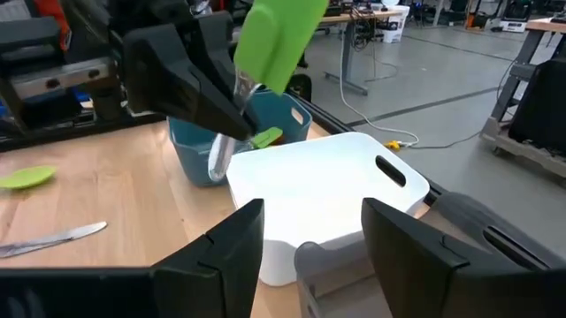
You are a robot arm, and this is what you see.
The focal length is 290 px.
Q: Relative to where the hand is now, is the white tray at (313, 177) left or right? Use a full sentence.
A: To center on the white tray at (313, 177), the arm must translate right.
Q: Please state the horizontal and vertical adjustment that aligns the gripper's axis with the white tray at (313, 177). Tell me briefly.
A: It's 2.9 centimeters right and 10.7 centimeters down.
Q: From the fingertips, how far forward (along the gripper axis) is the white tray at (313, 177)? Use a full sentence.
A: The forward distance from the fingertips along the gripper's axis to the white tray at (313, 177) is 26.6 centimeters.
